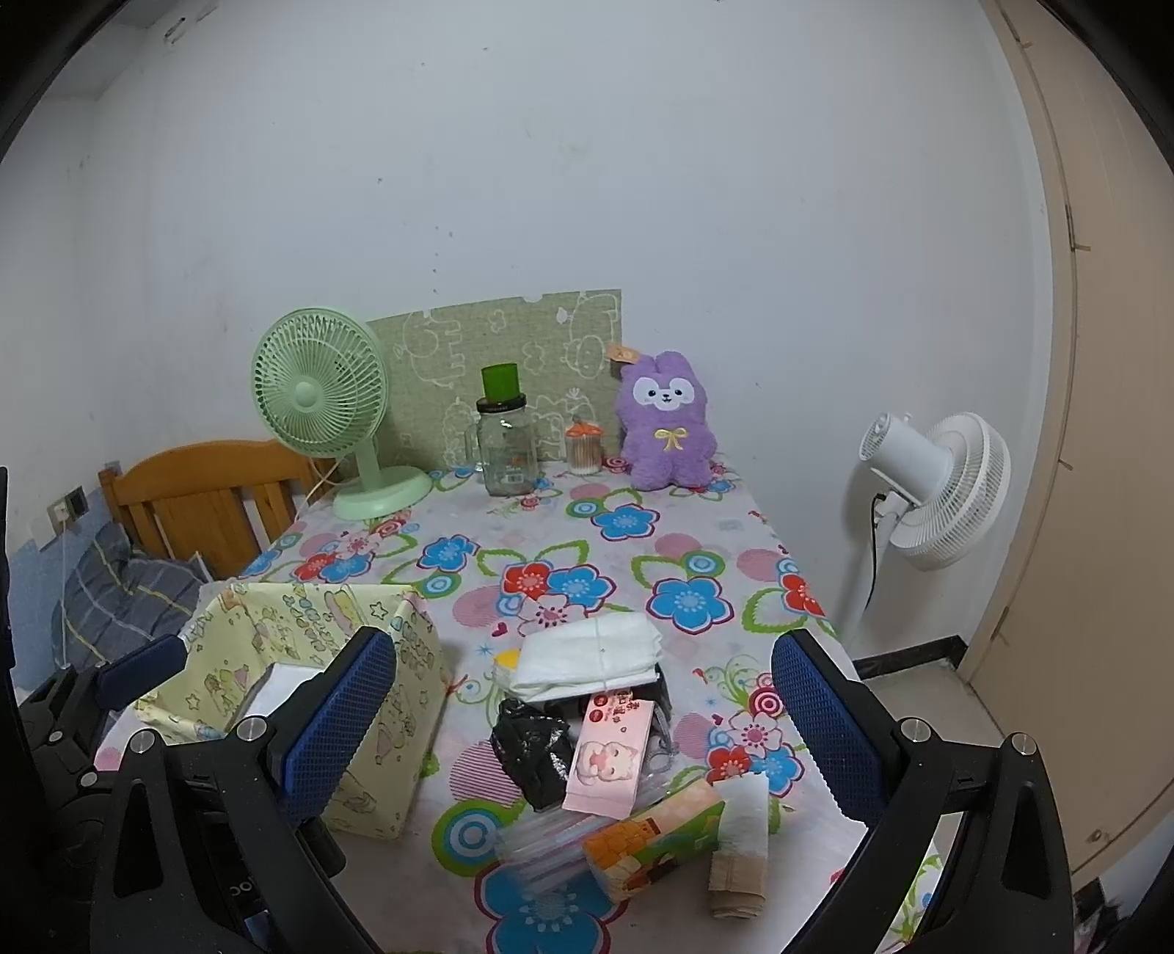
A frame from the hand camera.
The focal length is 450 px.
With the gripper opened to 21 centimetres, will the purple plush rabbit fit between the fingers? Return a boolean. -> true
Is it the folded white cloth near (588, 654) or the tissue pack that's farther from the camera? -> folded white cloth
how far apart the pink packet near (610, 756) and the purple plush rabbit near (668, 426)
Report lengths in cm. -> 48.7
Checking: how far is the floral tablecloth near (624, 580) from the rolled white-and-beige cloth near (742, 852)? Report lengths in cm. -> 30.0
